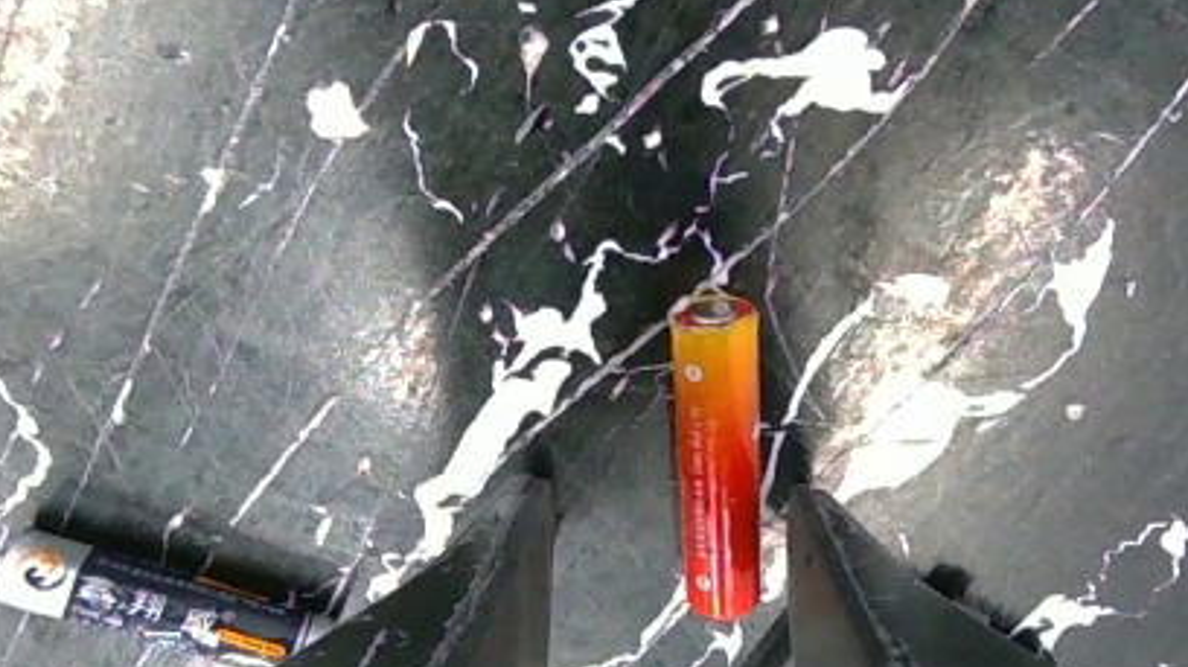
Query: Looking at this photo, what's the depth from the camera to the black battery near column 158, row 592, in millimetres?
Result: 147 mm.
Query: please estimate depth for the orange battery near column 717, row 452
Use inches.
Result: 5.5 in.
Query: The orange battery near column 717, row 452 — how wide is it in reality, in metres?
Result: 0.010 m.
